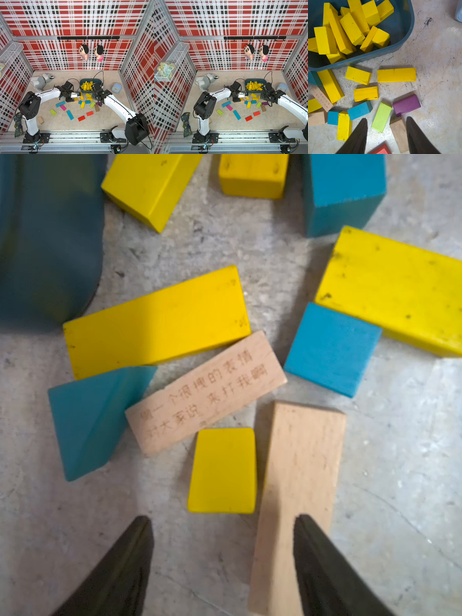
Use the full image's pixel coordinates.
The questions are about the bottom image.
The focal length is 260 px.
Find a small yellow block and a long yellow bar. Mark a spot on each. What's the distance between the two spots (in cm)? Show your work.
Small yellow block: pixel (222, 470), depth ≈ 11.7 cm
Long yellow bar: pixel (157, 322), depth ≈ 11.9 cm
Gap in the image plane ≈ 6.9 cm
Depth gap = 11.9 - 11.7 = 0.2 cm
Distance = √(gap in the image plane² + depth gap²) = √(6.9² + 0.2²) = 6.9 cm
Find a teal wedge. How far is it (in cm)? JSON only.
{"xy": [92, 417], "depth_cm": 11.0}
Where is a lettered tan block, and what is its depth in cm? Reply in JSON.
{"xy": [207, 394], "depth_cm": 11.6}
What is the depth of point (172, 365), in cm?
13.4
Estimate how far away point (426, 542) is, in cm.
11.4
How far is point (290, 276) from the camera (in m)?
0.121
